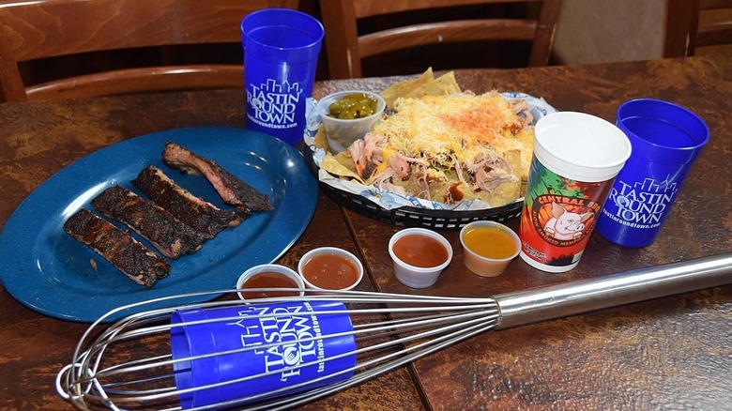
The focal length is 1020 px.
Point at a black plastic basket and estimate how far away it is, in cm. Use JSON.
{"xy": [411, 212], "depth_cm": 95.9}
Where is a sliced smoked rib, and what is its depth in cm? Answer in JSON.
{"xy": [149, 221], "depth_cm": 95.1}
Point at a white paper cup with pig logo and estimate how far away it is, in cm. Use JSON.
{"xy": [568, 187], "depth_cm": 87.7}
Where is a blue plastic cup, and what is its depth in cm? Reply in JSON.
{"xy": [650, 168], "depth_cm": 91.1}
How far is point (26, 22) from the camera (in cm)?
109.4
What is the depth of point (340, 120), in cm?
102.4
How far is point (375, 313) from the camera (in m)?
0.89
